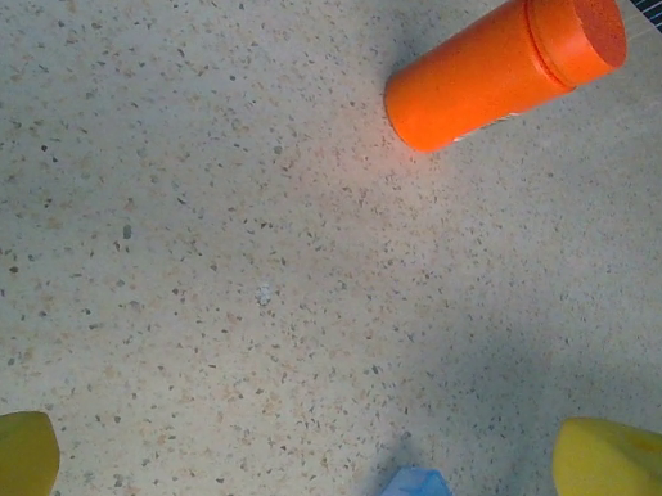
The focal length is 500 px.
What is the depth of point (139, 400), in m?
0.183
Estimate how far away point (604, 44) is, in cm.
21.4
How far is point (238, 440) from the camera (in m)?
0.202
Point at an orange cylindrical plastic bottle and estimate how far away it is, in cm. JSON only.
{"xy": [554, 37], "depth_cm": 21.1}
